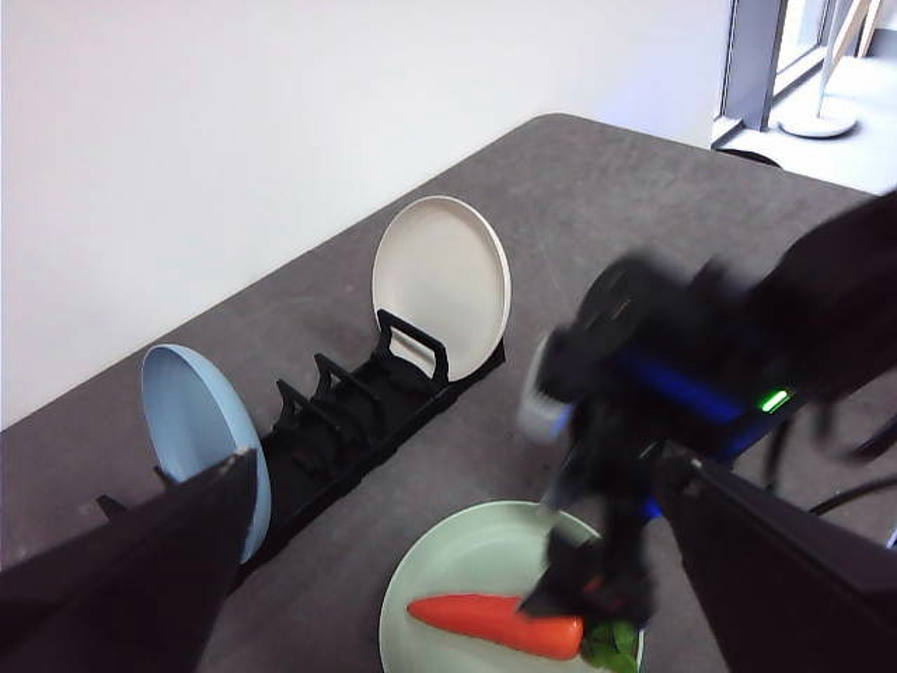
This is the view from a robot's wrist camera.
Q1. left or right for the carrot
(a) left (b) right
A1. b

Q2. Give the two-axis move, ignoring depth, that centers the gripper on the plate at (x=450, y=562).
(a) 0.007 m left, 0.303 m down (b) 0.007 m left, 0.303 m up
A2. a

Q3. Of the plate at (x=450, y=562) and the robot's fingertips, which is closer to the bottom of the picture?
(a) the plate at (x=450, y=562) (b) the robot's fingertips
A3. a

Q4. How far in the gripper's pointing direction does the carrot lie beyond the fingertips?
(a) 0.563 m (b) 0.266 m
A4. b

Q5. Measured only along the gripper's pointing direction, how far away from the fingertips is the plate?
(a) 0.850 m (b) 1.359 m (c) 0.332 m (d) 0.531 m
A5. c

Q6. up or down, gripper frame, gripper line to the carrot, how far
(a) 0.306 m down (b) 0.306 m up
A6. a

